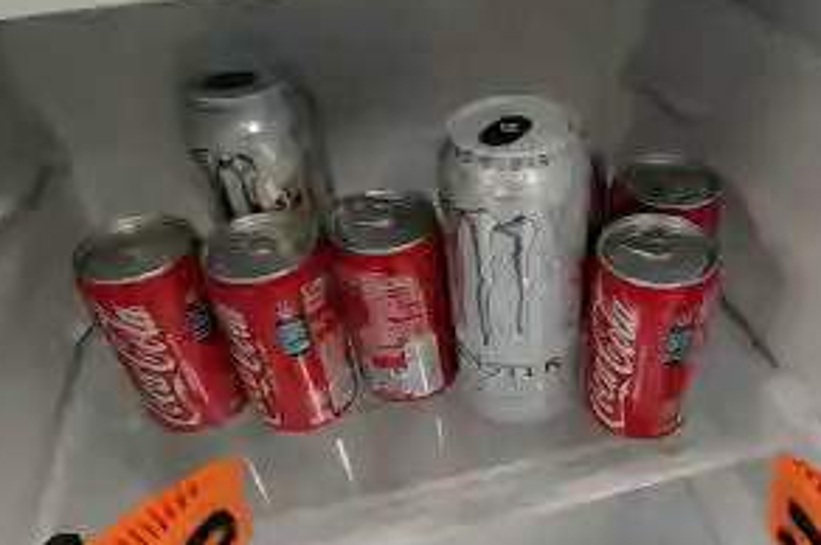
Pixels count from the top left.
Would sliding the tall silver can at x=513, y=153 a little leftward in the image bring it nearer to the short red can at x=136, y=271?
a. no
b. yes
-> b.
If the tall silver can at x=513, y=153 is dragged toward the short red can at x=136, y=271, which side of the tall silver can at x=513, y=153 leads, right or left?
a. right
b. left
-> b.
